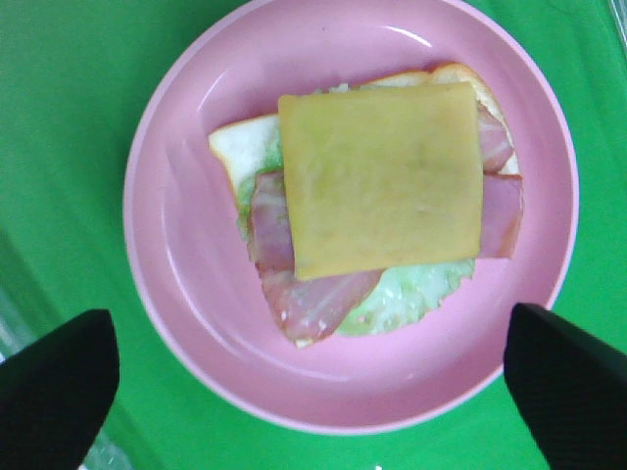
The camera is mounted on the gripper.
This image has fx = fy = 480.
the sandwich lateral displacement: 0.03 metres right
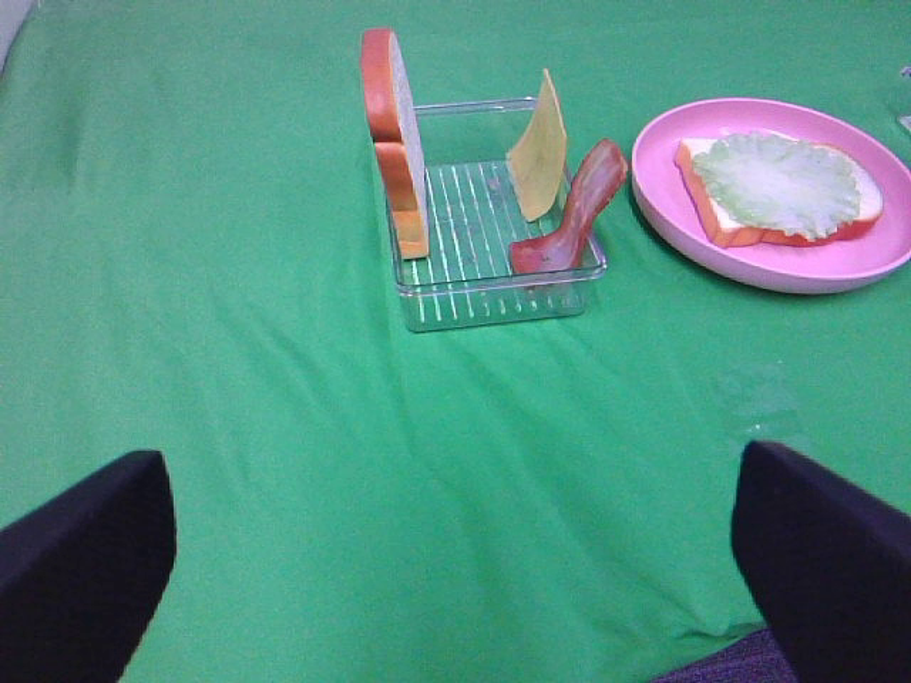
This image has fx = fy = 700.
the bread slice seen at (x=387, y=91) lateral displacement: 0.03 metres left
